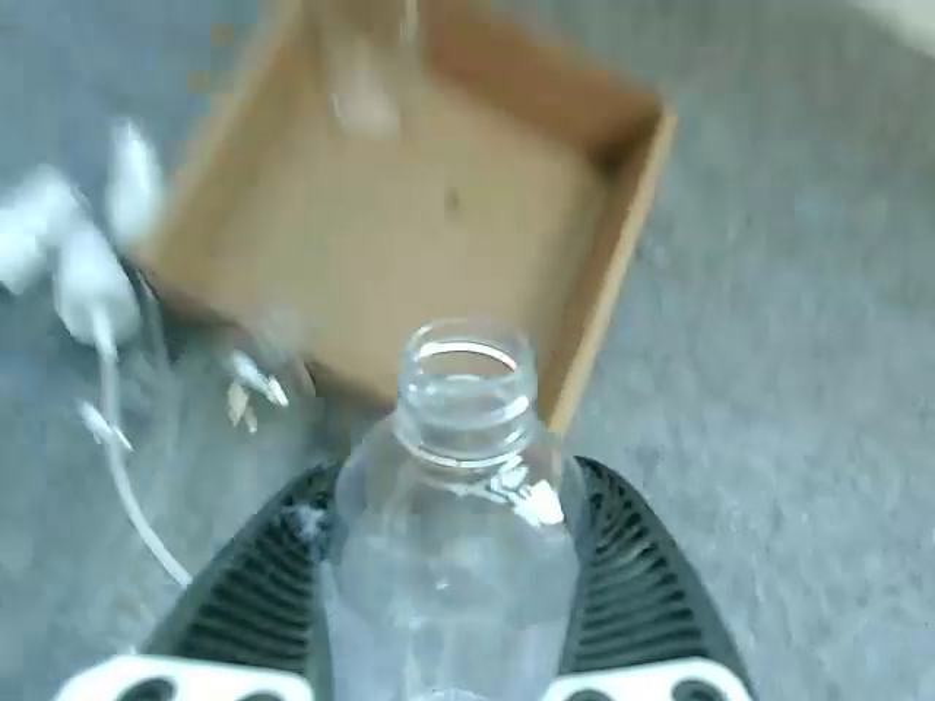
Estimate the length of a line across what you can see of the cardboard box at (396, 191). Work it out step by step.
Actual size ≈ 15.6 cm
Edge pixels: (218, 105), (615, 298)
Size in pixels = √((615 − 218)² + (298 − 105)²) = 441 px
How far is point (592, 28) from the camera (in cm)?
32.5
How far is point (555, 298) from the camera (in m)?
0.281
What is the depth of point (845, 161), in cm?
33.8
